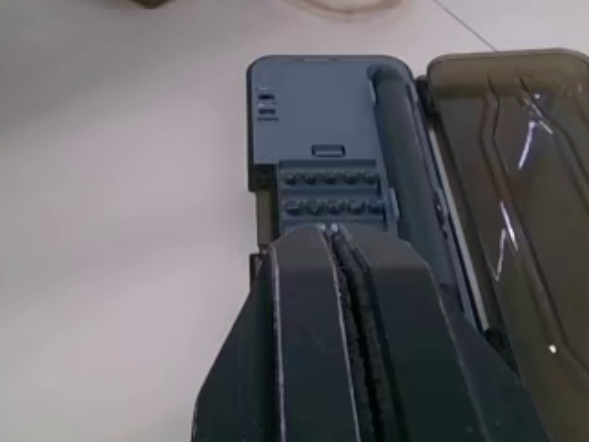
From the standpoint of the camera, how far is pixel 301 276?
7.4 centimetres

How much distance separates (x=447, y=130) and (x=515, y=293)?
0.294 feet

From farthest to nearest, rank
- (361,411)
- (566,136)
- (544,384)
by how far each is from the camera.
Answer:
(566,136), (544,384), (361,411)

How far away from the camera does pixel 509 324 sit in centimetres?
25.9

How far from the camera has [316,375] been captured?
0.06 m

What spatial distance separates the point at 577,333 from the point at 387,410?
0.22 meters

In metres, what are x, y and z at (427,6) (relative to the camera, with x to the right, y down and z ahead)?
(0.076, -0.123, 0.420)

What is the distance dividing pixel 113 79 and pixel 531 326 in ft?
0.73

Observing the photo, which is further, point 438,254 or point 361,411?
point 438,254

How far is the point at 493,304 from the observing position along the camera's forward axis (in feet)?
0.87

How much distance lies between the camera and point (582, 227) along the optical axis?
11.58 inches

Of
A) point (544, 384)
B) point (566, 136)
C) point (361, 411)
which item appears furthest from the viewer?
point (566, 136)

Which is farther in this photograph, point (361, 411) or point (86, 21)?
point (86, 21)

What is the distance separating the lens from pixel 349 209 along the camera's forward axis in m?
0.28

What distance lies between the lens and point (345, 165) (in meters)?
0.30

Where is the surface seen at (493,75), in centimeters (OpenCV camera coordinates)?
(9.6, -7.0, 35.9)

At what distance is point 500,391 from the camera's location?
6.6 cm

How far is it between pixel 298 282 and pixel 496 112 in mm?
287

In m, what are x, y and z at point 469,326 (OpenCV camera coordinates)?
(0.017, 0.010, 0.074)

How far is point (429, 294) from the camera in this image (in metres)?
0.07

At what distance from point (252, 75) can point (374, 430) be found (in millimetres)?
296

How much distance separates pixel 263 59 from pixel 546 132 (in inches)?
5.32
